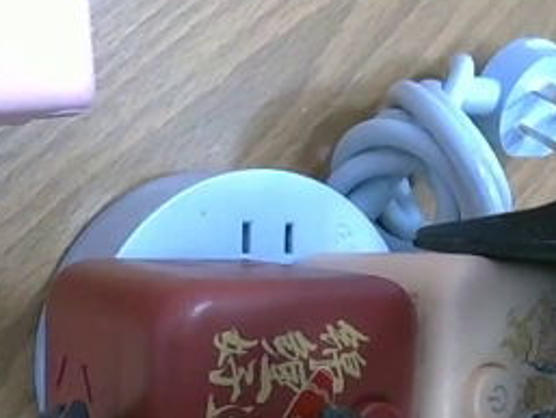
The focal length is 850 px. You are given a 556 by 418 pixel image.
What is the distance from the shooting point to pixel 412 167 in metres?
0.227

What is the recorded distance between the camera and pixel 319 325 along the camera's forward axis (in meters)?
0.143

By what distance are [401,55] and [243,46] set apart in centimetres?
5.8

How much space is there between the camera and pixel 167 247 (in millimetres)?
192

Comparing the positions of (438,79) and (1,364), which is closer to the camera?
(1,364)

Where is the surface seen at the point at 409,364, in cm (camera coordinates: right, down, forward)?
(2.5, 3.0, 15.9)

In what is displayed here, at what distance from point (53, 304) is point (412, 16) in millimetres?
159

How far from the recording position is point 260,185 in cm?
20.6

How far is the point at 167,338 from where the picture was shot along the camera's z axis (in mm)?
130

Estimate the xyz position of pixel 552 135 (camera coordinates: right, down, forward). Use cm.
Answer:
(8.6, -2.2, 27.5)

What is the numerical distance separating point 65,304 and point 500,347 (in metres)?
0.086

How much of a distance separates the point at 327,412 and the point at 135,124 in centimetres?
11.1

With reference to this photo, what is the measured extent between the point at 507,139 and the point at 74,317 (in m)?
0.160

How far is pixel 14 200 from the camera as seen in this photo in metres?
0.205

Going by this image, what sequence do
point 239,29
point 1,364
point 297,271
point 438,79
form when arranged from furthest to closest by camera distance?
point 438,79
point 239,29
point 1,364
point 297,271

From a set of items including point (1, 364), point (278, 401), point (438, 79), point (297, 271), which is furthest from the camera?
point (438, 79)

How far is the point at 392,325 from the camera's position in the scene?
0.153 meters

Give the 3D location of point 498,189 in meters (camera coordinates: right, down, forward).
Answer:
(0.054, -0.004, 0.213)

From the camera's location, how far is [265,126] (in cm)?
24.5

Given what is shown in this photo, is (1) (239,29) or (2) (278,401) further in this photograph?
(1) (239,29)

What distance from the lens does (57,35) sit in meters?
0.136

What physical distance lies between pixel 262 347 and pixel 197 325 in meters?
0.012

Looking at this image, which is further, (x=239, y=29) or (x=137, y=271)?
(x=239, y=29)
